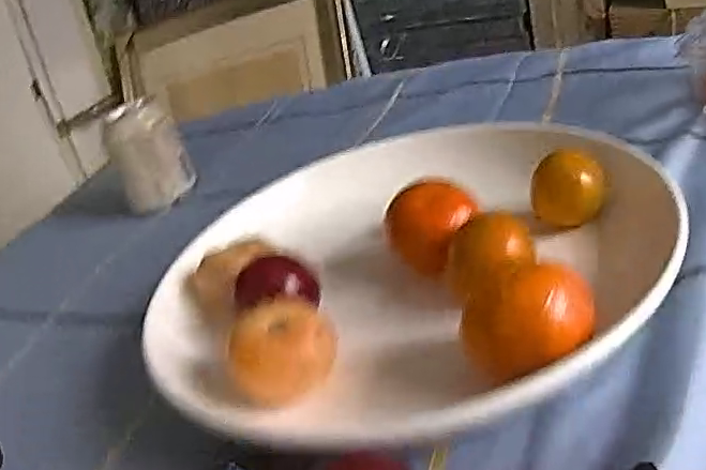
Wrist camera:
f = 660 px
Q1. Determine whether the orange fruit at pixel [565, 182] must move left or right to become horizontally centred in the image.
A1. Left

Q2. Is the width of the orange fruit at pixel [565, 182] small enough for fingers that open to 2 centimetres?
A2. No

